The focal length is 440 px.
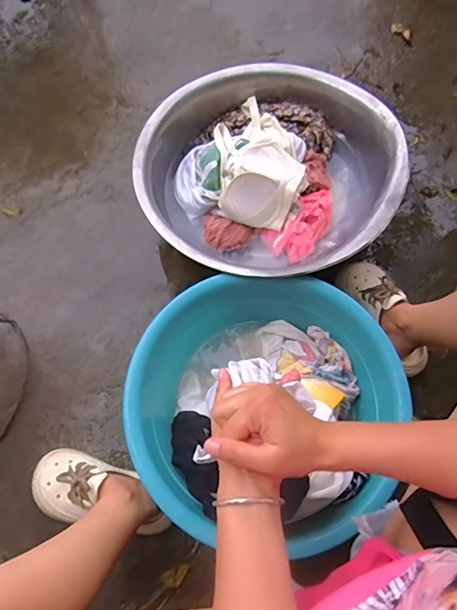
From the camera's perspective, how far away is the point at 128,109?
3.565ft

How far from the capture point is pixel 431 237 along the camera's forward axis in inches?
38.28

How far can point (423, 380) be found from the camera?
0.864 m

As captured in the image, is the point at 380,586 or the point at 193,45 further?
the point at 193,45

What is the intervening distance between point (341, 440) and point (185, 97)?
798 mm

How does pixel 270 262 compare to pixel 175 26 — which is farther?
pixel 175 26

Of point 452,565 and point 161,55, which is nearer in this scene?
point 452,565

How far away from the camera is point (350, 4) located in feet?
3.809

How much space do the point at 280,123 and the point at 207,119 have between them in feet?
0.569

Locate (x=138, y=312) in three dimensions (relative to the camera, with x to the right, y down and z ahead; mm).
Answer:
(-190, 15, 933)

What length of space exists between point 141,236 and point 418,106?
0.748m

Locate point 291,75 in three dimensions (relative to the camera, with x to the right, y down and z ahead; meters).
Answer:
(0.136, -0.494, 0.952)

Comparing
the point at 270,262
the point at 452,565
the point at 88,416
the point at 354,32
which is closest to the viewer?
the point at 452,565

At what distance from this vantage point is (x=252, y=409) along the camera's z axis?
15.03 inches

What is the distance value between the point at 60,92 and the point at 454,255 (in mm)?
1036

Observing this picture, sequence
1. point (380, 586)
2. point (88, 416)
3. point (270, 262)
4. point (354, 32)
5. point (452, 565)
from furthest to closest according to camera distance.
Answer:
point (354, 32) → point (270, 262) → point (88, 416) → point (380, 586) → point (452, 565)

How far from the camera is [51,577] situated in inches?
19.27

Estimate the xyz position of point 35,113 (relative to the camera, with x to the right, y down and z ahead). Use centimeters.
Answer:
(-49.0, -48.7, 112.4)

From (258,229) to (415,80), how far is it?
0.589 metres

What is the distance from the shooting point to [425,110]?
3.557 feet

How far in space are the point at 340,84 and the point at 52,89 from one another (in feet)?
2.389

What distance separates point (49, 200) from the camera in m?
1.021

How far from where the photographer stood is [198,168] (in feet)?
3.150
